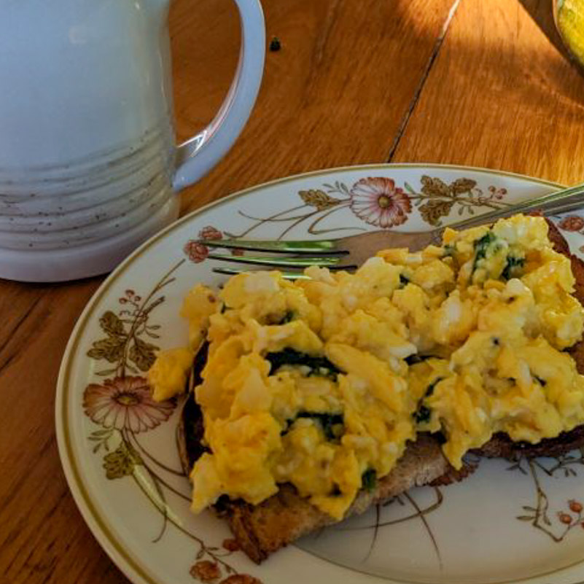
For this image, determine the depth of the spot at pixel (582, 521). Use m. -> 0.428 metres
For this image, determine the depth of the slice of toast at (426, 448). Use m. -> 0.428 metres
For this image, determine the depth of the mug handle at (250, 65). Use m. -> 0.495 metres
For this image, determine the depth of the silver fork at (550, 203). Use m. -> 0.516 metres
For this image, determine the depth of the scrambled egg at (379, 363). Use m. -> 0.419 metres
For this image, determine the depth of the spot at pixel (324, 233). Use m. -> 0.513 metres
